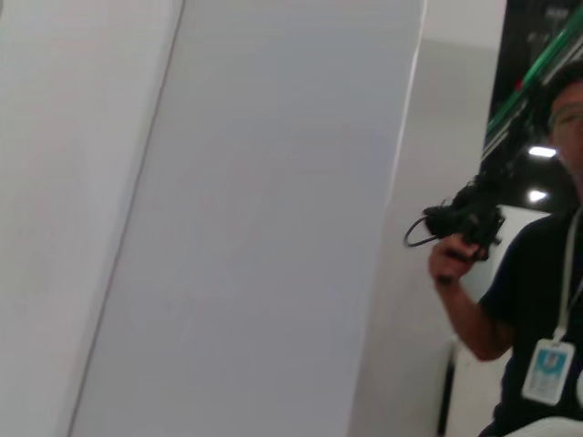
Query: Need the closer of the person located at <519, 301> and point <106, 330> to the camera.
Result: Point <106, 330>.
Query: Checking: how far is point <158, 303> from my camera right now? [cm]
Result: 84 cm.
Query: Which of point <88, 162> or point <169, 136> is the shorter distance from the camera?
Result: Point <88, 162>.
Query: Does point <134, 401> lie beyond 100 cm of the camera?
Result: No.
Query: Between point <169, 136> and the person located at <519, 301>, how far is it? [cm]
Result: 73 cm.
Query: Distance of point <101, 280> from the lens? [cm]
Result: 82 cm.
